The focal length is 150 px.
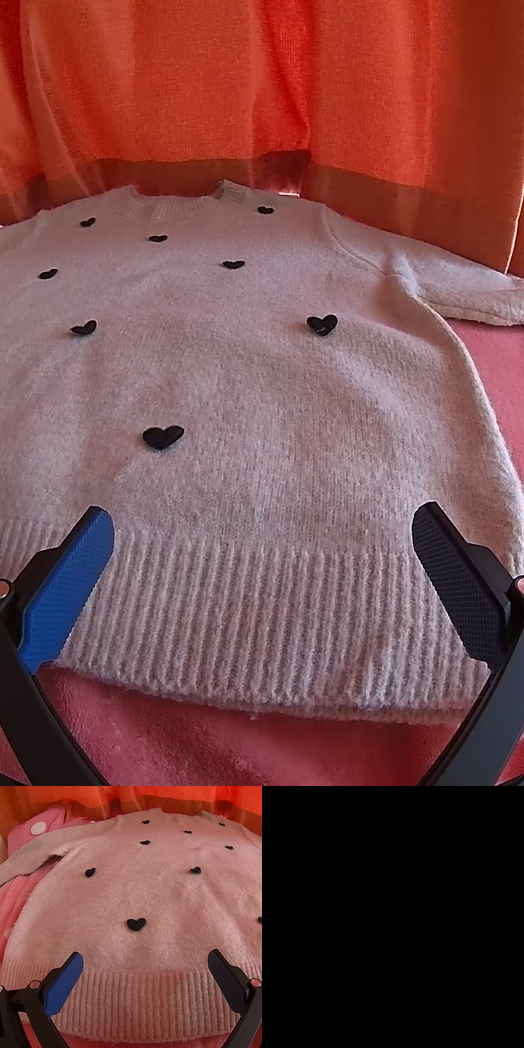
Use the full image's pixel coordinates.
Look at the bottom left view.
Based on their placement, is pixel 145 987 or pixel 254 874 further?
pixel 254 874

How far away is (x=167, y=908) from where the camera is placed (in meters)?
0.157

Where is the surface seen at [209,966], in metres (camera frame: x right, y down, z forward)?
(0.056, 0.037, 0.098)

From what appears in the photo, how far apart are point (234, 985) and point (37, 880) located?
31.4cm

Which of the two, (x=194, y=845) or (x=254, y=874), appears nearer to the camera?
(x=254, y=874)

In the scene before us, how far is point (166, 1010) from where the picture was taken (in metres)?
0.094

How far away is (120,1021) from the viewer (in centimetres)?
9.4

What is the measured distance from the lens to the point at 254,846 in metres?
0.245

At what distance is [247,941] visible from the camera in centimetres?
11.5

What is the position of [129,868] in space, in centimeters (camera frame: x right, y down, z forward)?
(-0.3, -7.0, 21.5)

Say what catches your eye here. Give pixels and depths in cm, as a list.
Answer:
- white snap (38, 827): 31.0 cm
- sweater (145, 894): 17.5 cm

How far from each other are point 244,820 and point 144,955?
0.496 metres

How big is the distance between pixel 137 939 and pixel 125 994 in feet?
0.166

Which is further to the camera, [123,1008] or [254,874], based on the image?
[254,874]

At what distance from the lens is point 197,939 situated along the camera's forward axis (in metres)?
0.127

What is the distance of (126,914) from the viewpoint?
15.9 centimetres

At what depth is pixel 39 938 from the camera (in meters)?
0.150

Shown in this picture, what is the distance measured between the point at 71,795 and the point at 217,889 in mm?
430
